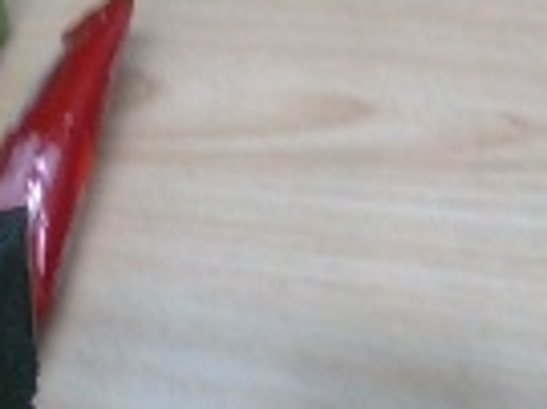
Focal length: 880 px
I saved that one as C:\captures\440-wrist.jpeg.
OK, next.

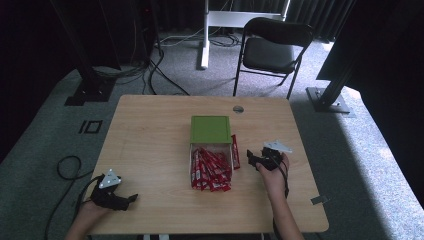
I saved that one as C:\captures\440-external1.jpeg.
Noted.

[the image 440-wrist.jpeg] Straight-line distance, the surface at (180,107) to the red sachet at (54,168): 4 centimeters.
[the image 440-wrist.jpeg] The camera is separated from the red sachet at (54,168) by 17 centimeters.
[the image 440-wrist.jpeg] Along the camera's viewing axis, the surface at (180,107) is 20 centimeters out.
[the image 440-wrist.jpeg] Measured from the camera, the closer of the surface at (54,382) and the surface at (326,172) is the surface at (54,382).
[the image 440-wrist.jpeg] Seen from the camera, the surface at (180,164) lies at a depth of 19 centimeters.
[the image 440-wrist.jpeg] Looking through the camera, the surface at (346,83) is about 20 centimeters away.
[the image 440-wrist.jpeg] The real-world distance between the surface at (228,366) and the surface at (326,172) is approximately 5 centimeters.
